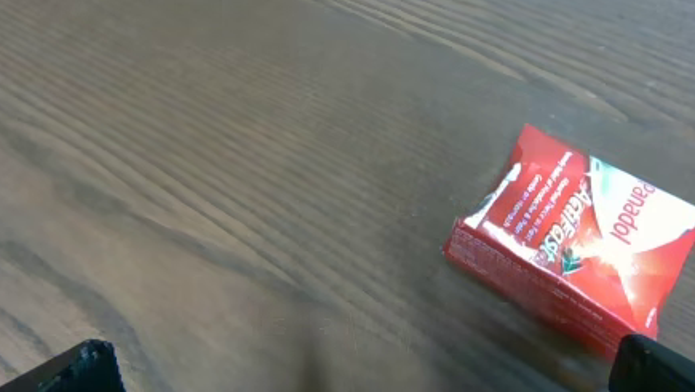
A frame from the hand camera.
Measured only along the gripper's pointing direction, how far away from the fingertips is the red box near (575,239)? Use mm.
Along the gripper's pointing direction, the red box lies ahead of the fingertips by 101 mm.
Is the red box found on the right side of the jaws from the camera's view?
yes
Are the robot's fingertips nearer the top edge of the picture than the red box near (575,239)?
No.
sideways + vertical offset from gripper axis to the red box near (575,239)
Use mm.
To center the red box near (575,239) on the tool axis, the gripper moves 88 mm right and 37 mm down.
